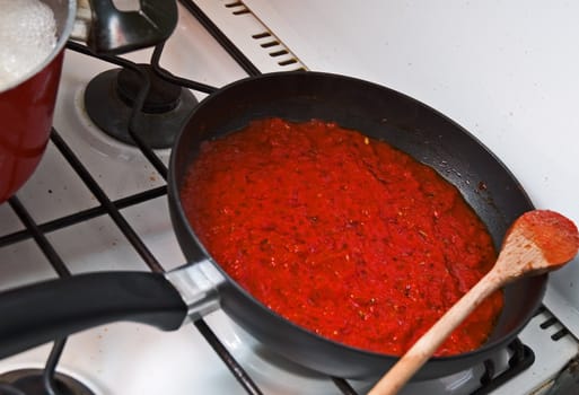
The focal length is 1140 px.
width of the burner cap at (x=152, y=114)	3.0 inches
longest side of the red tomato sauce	8.8 inches
